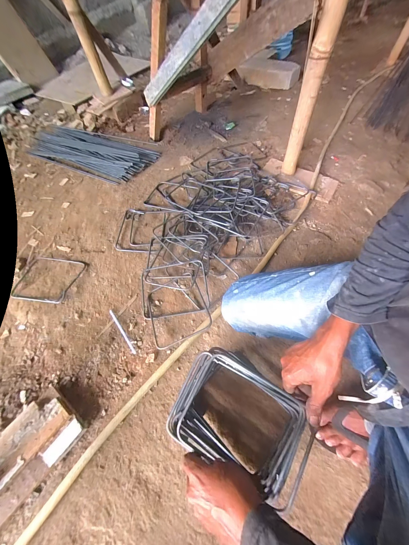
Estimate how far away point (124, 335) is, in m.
0.67
